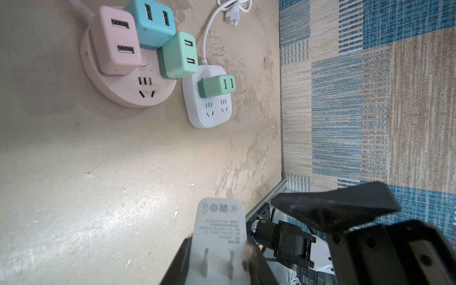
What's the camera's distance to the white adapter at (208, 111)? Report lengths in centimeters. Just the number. 27.1
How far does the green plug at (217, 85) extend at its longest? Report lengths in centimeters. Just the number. 5.8
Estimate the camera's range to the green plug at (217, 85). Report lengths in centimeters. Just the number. 22.9
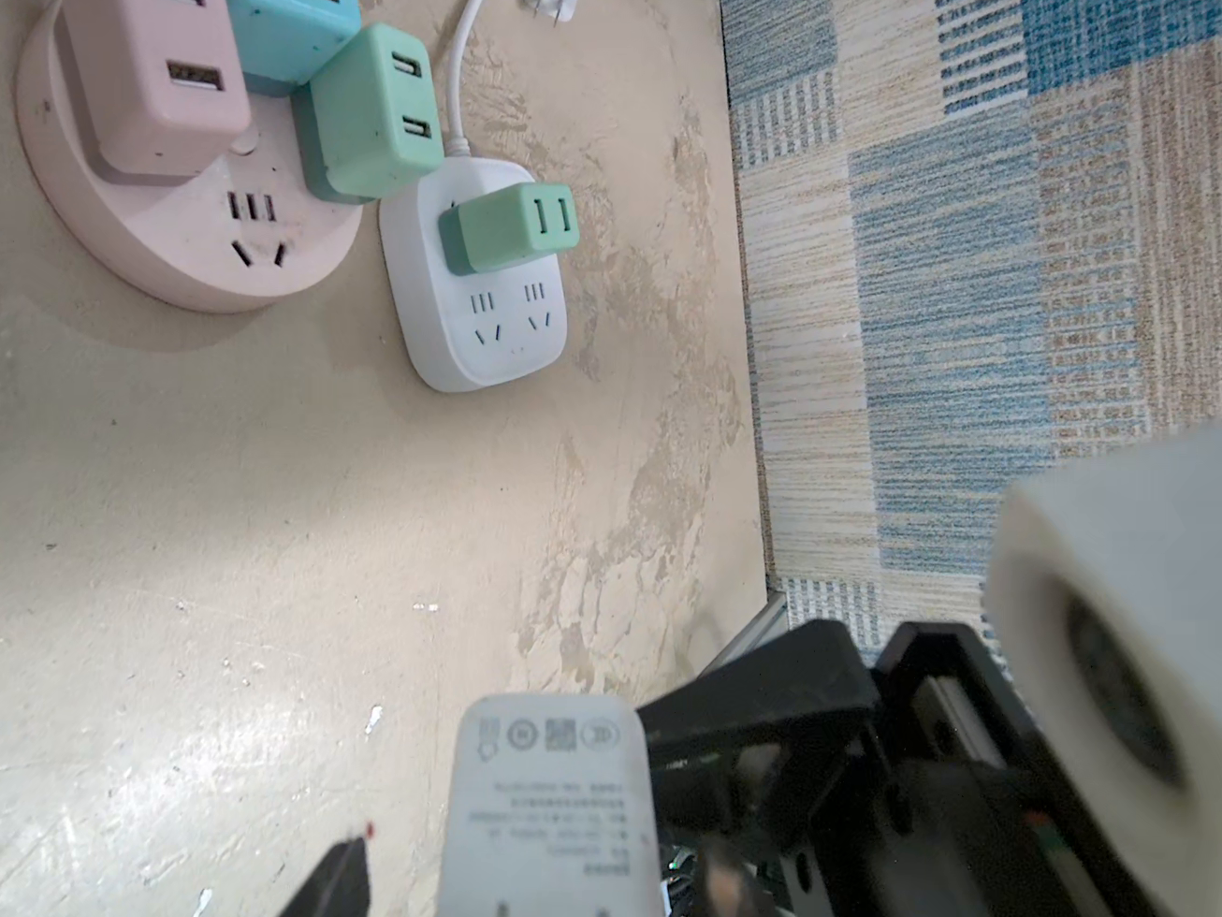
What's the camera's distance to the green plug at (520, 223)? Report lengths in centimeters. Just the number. 24.6
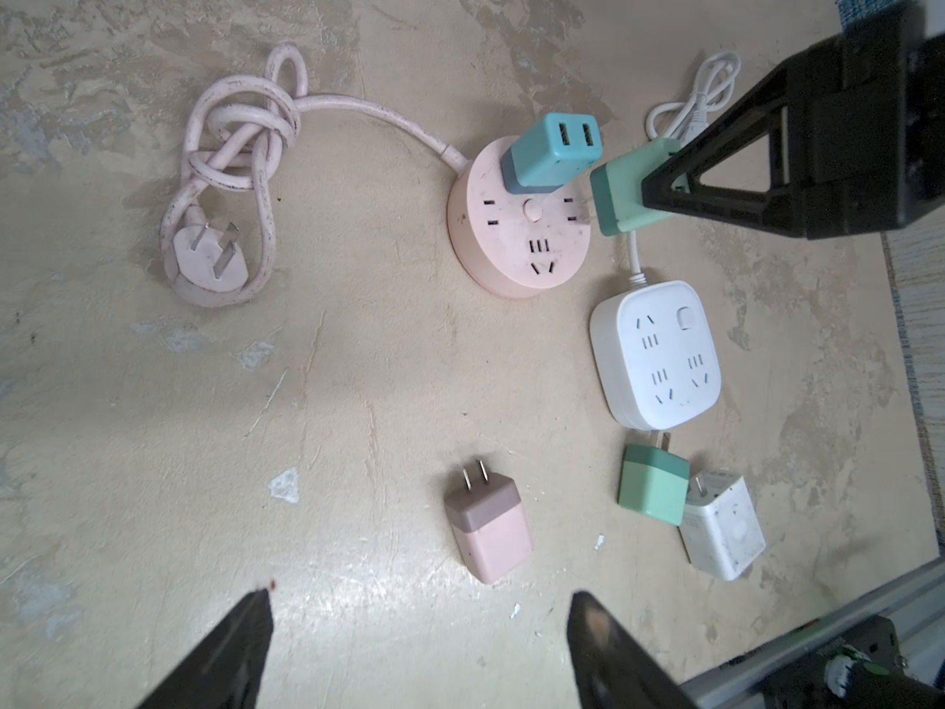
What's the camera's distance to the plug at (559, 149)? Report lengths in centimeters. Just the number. 22.1
